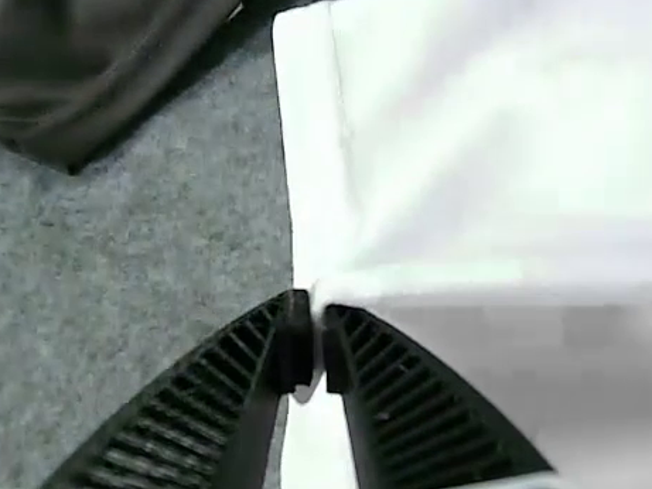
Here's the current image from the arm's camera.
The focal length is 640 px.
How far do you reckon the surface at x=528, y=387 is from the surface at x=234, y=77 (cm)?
14 centimetres
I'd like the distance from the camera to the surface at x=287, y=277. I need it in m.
0.18 metres
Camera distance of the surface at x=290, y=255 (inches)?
7 inches
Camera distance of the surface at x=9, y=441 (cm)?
21 centimetres
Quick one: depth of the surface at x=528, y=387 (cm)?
14 centimetres
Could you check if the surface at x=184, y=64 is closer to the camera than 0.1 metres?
nope
